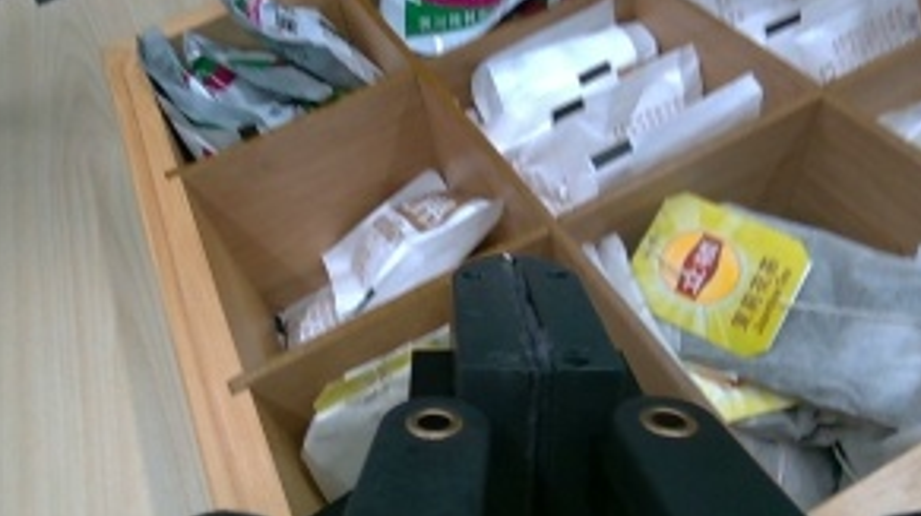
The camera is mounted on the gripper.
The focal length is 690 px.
Q1. How wide does the hand have to open to take the yellow label? (in mm)
A1. The yellow label: about 32 mm.

